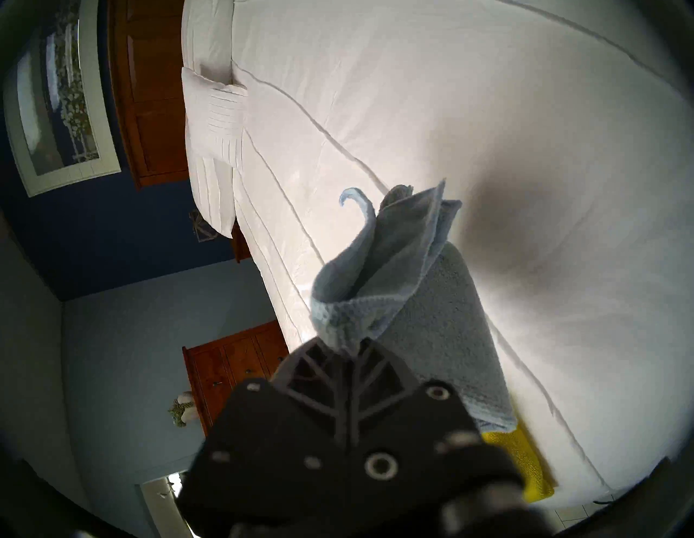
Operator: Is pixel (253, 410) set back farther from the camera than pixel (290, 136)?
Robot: no
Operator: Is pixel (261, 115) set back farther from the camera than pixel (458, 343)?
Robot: yes
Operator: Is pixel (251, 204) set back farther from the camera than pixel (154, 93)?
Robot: no
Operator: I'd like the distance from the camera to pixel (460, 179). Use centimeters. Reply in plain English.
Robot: It's about 21.8 cm away.
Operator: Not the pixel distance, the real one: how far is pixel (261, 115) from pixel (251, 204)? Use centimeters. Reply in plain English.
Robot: I'd say 39.7 cm.
